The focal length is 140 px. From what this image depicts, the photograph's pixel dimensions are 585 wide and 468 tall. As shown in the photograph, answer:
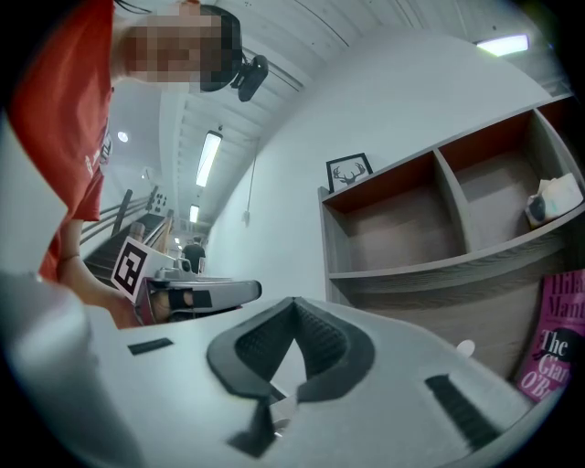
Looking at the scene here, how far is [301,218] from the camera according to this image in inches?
26.80

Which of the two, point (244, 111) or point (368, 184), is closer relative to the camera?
point (368, 184)

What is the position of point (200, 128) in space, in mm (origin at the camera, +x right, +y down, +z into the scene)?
(-1378, -1507, 1528)

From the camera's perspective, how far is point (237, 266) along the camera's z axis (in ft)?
4.323

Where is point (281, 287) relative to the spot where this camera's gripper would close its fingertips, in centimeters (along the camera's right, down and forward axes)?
(-5.6, 24.8, 58.6)

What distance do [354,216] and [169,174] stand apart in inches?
131.85

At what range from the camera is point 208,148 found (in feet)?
4.849

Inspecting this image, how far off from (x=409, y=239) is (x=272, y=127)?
1765mm

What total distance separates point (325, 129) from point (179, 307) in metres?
0.903

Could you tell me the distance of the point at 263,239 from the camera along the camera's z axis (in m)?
0.959

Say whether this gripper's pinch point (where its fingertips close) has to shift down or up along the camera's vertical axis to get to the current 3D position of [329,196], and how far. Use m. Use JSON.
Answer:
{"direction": "up", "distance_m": 0.146}

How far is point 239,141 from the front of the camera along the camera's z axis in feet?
6.107

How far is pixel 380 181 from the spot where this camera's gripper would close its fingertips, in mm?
333

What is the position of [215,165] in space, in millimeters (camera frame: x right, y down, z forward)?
(-1493, -1225, 2274)

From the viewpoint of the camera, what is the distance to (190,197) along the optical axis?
311.0cm

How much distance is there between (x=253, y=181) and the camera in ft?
4.727

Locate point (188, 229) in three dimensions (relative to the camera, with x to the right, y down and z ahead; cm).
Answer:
(-407.3, -1.7, 459.0)

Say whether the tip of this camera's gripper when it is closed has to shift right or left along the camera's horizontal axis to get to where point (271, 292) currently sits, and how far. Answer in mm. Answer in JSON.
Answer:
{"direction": "left", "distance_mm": 121}

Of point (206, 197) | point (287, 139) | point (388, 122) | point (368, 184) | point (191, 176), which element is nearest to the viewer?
point (368, 184)

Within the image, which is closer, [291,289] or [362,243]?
[362,243]

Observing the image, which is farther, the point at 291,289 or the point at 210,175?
the point at 210,175

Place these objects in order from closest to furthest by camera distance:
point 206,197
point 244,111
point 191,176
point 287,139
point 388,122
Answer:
1. point 388,122
2. point 287,139
3. point 244,111
4. point 191,176
5. point 206,197

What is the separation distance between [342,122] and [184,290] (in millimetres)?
845

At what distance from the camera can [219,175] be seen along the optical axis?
2543 millimetres

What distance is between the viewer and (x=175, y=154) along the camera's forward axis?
178.3 cm

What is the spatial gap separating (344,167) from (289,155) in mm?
594

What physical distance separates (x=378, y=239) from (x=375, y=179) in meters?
0.175
